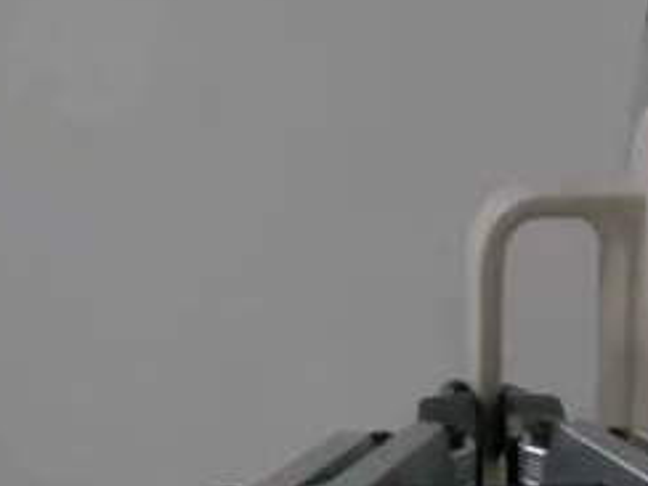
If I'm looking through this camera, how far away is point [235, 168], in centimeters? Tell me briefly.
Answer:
The distance between the lens and point [235, 168] is 58.6 centimeters.
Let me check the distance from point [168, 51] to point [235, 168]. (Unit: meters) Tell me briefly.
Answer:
Between point [168, 51] and point [235, 168], the distance is 0.086 meters.
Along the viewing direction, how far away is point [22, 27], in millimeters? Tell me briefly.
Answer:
Point [22, 27] appears at a camera distance of 603 millimeters.
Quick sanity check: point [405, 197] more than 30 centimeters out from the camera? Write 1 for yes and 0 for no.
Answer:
1
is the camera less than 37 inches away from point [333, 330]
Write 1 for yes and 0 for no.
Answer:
1
